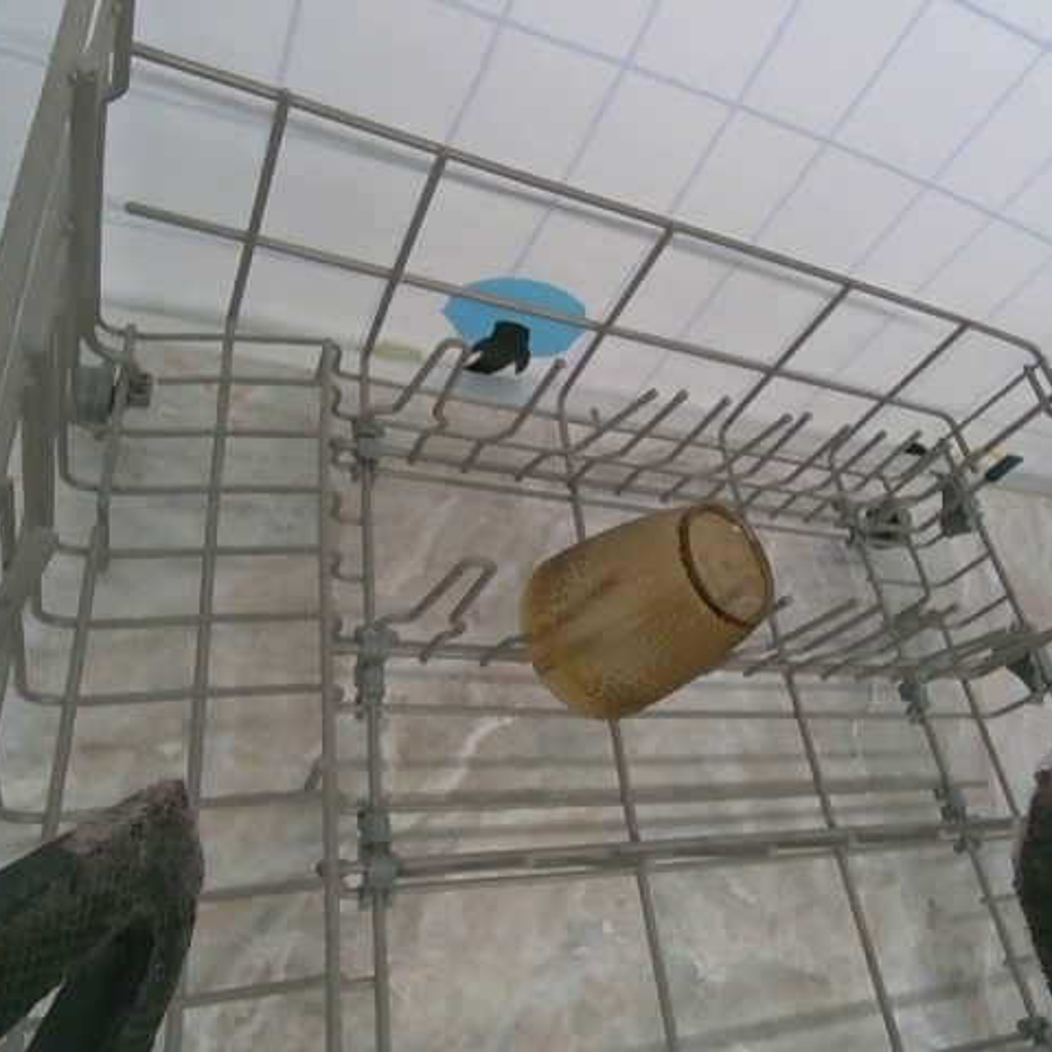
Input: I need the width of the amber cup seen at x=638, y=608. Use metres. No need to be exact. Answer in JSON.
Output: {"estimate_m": 0.06}
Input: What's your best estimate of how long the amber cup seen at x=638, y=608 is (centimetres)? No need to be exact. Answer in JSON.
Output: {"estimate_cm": 10}
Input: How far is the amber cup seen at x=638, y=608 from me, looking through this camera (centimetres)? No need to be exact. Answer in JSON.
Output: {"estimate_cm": 31}
